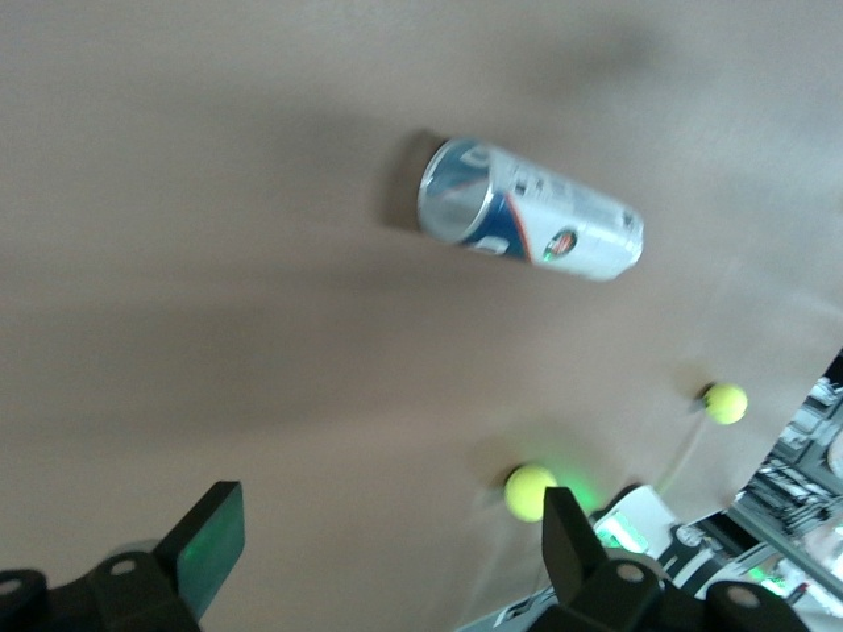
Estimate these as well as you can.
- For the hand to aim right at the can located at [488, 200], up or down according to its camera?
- The answer is up.
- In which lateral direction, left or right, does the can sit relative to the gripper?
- Right, judging by the image.
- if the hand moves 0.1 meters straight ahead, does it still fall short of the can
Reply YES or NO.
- YES
